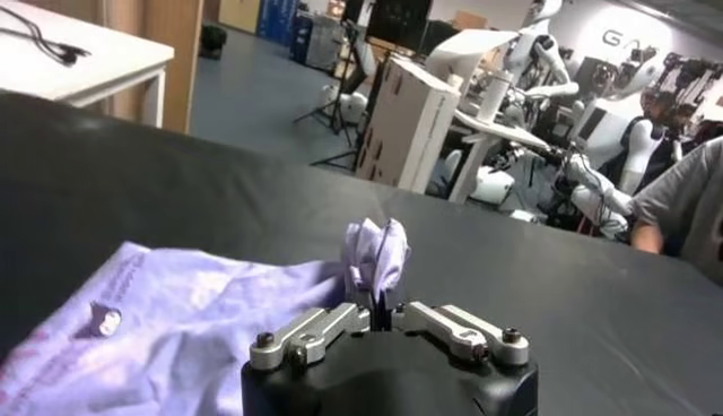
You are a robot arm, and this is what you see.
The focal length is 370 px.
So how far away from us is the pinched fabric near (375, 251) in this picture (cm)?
The depth is 25.2cm.
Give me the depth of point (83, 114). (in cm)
Somewhere near 50.2cm.
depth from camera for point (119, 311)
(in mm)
Approximately 246mm.
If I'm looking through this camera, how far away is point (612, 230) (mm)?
I'd say 1930mm.
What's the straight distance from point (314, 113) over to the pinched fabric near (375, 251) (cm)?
The distance is about 339.6cm.
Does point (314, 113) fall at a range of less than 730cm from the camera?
yes
